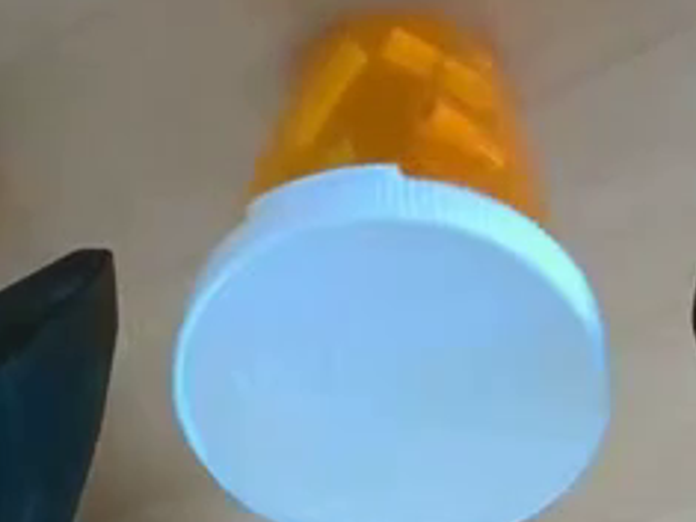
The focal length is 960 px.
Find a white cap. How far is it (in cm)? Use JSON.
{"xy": [392, 390], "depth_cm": 9.2}
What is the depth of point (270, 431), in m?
0.095
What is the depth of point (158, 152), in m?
0.166
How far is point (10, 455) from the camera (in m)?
0.084
